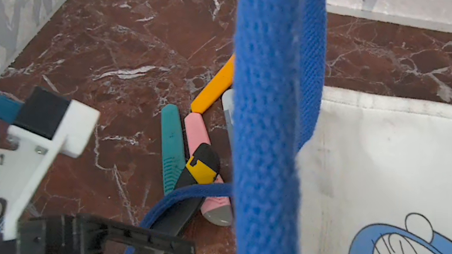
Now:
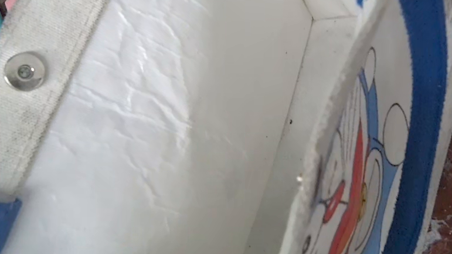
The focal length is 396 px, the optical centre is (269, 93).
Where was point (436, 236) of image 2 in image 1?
out of view
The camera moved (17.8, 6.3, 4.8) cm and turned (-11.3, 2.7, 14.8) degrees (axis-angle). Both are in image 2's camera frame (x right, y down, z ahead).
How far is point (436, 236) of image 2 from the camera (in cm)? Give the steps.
Same point in image 1: out of view, so can't triangulate
Depth by eye ≈ 29.7 cm
